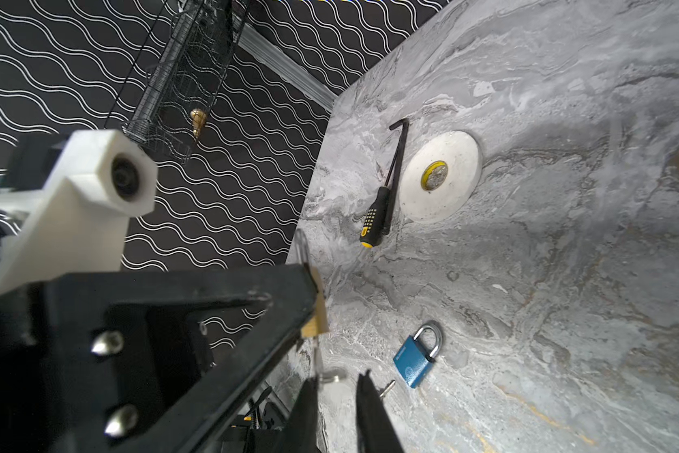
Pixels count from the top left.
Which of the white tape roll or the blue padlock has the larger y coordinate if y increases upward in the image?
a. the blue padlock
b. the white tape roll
b.

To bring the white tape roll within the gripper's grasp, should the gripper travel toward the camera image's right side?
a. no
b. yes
b.

